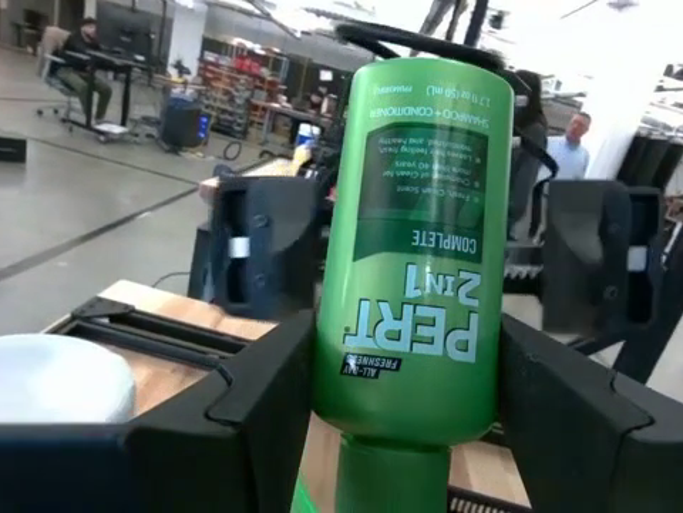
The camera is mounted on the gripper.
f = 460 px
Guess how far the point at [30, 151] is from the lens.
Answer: From where the picture was taken, the point at [30, 151] is about 4.60 meters away.
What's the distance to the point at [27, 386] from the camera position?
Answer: The depth of the point at [27, 386] is 0.24 meters.
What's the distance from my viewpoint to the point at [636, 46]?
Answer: The point at [636, 46] has a depth from the camera of 4.10 meters.
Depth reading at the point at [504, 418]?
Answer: The distance from the camera to the point at [504, 418] is 0.09 meters.
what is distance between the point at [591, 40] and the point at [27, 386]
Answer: A string stretched from the point at [591, 40] to the point at [27, 386] would measure 5.13 meters.
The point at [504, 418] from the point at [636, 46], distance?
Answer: Straight-line distance, the point at [504, 418] to the point at [636, 46]: 5.20 meters.
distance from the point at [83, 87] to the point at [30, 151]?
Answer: A straight line from the point at [83, 87] to the point at [30, 151] would be 1.15 meters long.
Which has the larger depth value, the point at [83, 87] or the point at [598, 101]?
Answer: Looking at the point at [83, 87] and the point at [598, 101], the one further back is the point at [83, 87].
